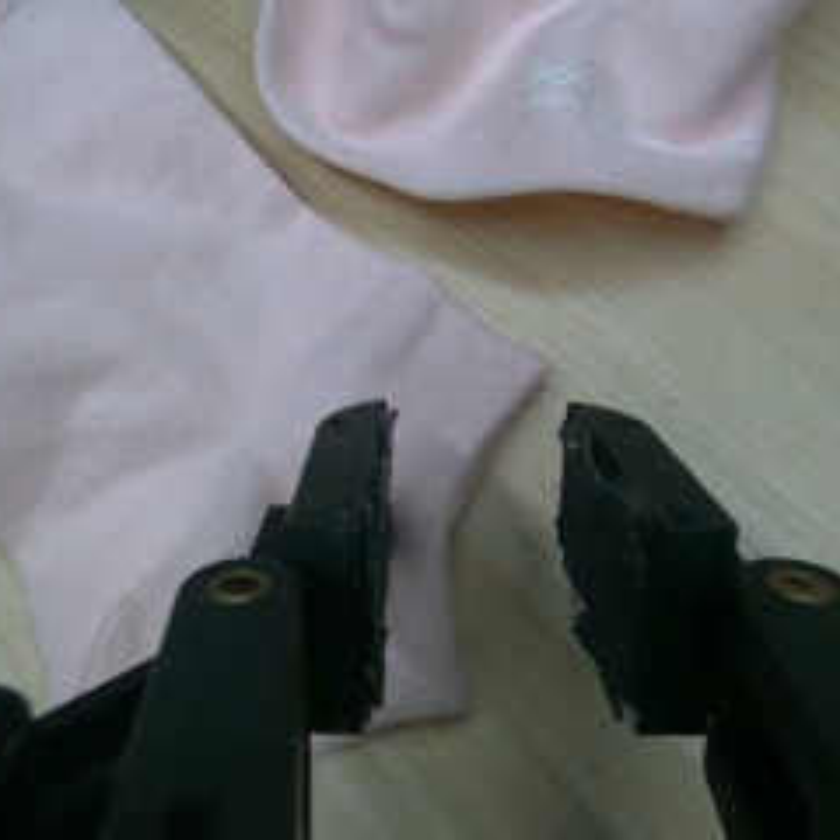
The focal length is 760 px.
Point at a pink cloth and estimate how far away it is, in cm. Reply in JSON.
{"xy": [467, 96], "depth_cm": 14.0}
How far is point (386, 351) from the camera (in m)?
0.126
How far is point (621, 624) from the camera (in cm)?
7.8
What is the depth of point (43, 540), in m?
0.126
